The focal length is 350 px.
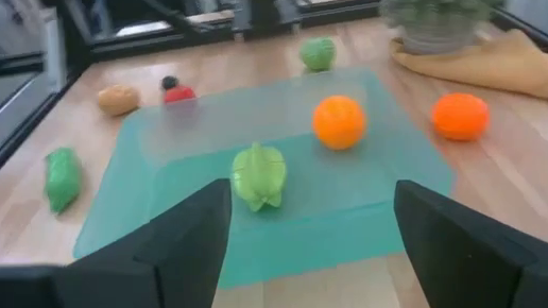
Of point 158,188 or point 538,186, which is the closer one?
point 538,186

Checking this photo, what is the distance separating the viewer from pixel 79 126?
1.591 ft

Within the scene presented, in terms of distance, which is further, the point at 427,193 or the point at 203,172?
the point at 203,172

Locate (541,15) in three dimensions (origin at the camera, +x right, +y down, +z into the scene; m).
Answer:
(1.856, -0.961, 2.282)

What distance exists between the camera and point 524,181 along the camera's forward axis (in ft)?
0.967

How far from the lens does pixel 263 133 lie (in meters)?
0.385

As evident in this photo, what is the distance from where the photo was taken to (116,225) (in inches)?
10.79

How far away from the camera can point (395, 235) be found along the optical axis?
0.791 feet

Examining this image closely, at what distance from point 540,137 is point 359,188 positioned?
0.188 m

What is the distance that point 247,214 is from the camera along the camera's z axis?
316mm

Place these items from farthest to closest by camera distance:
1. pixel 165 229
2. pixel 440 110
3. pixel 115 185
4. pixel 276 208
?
pixel 440 110
pixel 276 208
pixel 115 185
pixel 165 229

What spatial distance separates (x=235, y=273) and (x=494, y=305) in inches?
7.97

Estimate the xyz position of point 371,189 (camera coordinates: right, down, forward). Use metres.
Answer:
(0.089, 0.032, 0.315)

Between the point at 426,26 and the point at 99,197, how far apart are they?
0.396 metres

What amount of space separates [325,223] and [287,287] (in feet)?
0.226

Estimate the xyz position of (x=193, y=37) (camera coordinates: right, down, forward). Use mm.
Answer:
(-149, -216, 637)

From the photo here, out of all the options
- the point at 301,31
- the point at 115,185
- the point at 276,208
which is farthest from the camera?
the point at 301,31

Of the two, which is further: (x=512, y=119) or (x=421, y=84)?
(x=421, y=84)

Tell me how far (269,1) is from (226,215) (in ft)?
1.908

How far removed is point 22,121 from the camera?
1.675ft

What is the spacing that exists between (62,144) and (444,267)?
491 millimetres

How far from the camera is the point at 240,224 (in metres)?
0.309

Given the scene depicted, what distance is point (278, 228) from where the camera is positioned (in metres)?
0.217
